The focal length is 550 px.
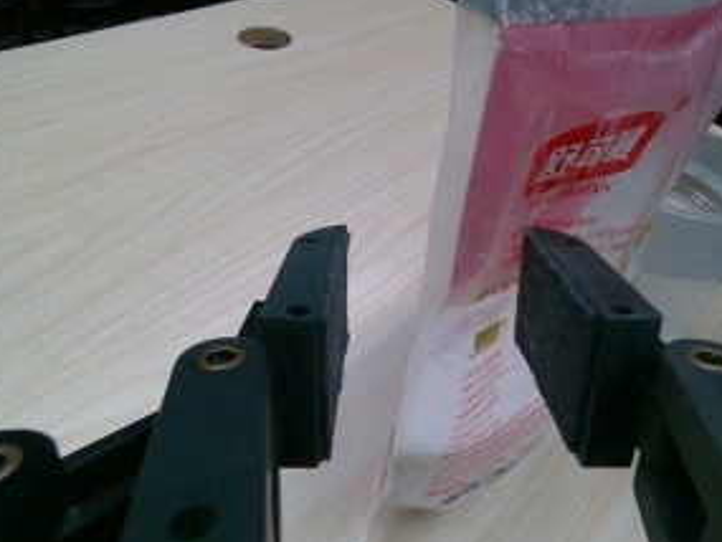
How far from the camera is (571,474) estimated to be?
24.2cm

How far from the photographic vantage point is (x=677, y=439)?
0.214 ft

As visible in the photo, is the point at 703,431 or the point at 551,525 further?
the point at 551,525

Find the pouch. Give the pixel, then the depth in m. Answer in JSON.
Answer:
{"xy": [571, 160], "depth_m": 0.110}

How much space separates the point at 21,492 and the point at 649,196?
12.6cm

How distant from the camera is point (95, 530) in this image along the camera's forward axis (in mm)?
64

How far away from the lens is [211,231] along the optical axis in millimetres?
329

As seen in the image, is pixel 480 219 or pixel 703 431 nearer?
pixel 703 431

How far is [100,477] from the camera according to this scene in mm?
68

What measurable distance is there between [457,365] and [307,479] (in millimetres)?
120

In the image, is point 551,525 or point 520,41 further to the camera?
point 551,525

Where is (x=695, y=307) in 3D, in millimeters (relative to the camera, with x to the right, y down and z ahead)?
(165, 18, 260)

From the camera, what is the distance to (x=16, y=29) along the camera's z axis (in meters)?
1.645

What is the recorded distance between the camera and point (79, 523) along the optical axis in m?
0.063

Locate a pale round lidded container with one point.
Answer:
(710, 211)

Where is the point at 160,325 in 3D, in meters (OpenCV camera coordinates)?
(-0.099, 0.027, 0.280)

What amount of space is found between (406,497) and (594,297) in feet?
0.427

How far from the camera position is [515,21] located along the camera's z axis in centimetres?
8.4

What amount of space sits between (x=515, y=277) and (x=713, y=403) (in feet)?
0.192
